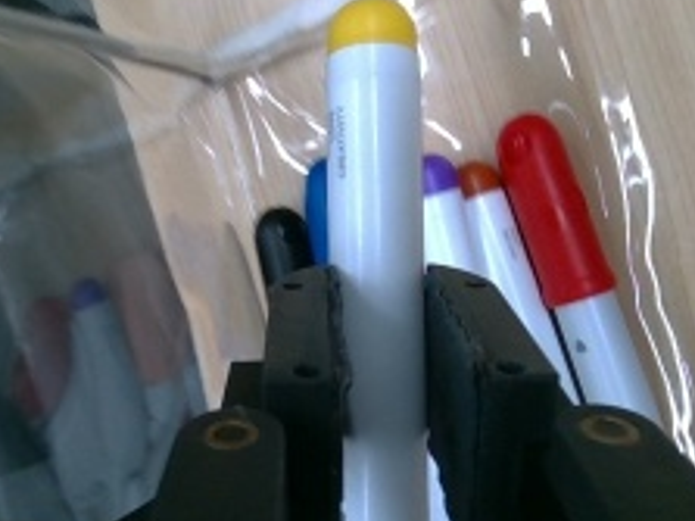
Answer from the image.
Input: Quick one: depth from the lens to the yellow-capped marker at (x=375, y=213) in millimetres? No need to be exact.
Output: 110 millimeters
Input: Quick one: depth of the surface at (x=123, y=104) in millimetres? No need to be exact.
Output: 224 millimeters
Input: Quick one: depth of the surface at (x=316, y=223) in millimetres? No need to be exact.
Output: 184 millimeters
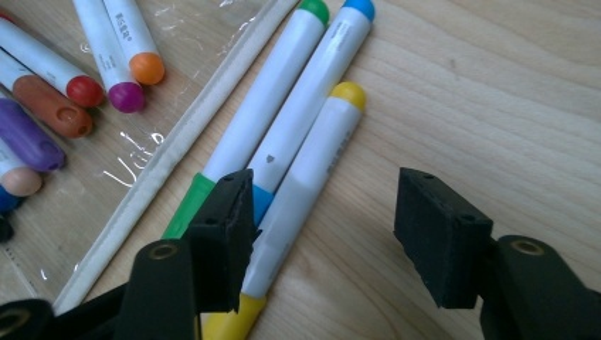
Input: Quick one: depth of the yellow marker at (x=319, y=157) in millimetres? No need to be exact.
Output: 118 millimeters
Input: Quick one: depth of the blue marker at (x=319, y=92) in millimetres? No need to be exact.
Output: 124 millimeters
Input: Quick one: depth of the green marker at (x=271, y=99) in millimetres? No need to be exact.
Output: 128 millimeters
